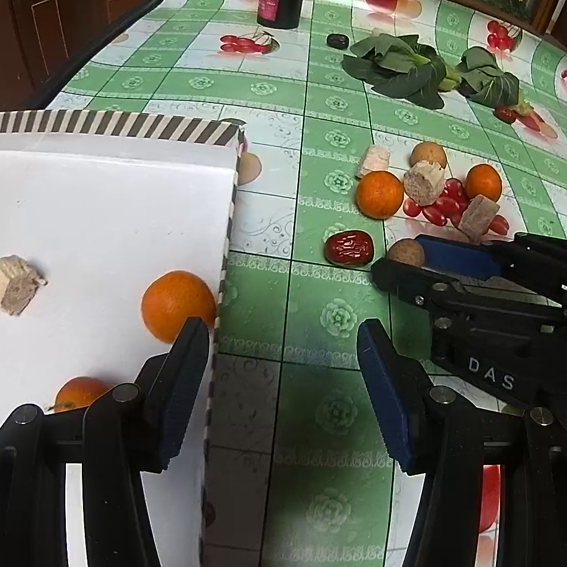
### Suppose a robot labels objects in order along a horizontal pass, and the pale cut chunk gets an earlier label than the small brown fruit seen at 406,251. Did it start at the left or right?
left

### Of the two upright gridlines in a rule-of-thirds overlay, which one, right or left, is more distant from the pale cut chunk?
right

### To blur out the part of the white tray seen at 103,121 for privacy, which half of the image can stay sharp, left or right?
right

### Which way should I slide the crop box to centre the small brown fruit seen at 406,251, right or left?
right

